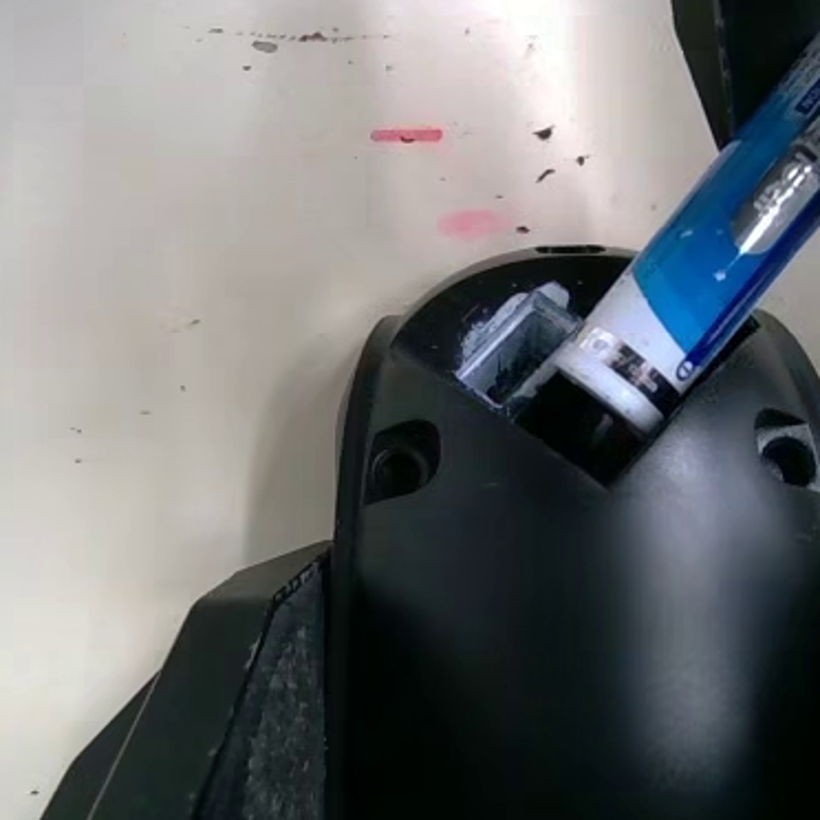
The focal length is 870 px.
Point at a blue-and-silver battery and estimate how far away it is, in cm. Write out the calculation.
Location: (699, 276)
Edge pixels: (689, 199), (777, 272)
Size in the image = √((777 - 689)² + (272 - 199)²) = 114 px
Physical size ≈ 1.2 cm
Depth = focal length × physical size / size in the image = 870 × 1.2 / 114 = 9.2 cm
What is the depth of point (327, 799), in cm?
8.0
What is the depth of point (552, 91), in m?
0.14
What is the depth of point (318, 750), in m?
0.08
